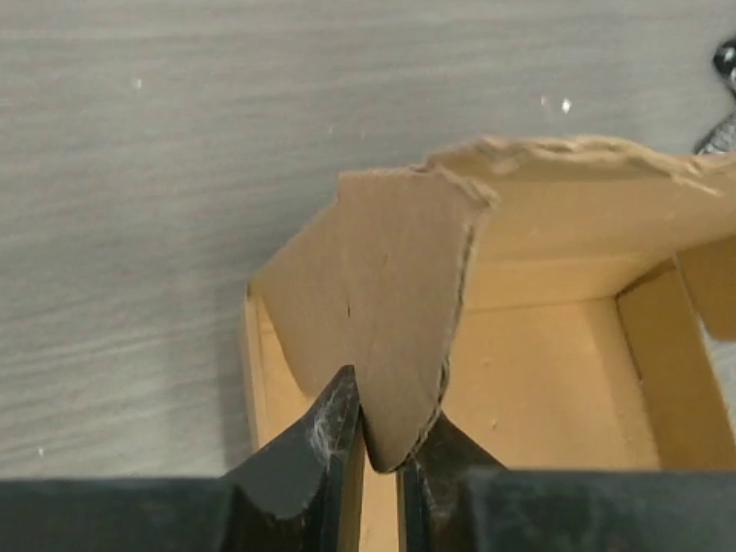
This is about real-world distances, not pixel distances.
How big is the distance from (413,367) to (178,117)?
28.3 cm

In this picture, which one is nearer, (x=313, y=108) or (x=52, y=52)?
(x=52, y=52)

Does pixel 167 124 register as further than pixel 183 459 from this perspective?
Yes

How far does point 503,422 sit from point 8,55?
1.114 ft

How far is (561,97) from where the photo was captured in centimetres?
43.1

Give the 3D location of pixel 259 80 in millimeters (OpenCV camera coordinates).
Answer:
(-63, -114, 359)

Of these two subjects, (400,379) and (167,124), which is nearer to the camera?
(400,379)

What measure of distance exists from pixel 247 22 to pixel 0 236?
0.595ft

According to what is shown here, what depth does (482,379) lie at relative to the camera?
0.36 m

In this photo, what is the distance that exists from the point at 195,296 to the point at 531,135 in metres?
0.25

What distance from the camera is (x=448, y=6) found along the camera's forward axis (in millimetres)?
409

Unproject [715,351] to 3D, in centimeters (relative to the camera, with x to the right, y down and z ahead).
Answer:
(26.6, 5.8, 44.8)

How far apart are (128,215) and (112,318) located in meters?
0.06

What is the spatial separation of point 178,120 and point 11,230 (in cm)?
10.4

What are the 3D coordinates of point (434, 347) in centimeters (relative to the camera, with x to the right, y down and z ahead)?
(1.1, 1.1, 9.5)

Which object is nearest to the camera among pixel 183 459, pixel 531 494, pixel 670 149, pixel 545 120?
pixel 531 494

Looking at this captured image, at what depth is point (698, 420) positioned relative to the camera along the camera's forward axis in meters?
0.36

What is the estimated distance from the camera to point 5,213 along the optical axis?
0.30 m

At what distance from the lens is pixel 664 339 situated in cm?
37.2

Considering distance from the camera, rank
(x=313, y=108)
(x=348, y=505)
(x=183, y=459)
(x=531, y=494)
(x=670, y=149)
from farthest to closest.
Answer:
1. (x=670, y=149)
2. (x=313, y=108)
3. (x=183, y=459)
4. (x=348, y=505)
5. (x=531, y=494)

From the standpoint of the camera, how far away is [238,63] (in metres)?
0.36

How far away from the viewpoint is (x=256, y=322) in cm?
31.3

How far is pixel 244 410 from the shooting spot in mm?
329
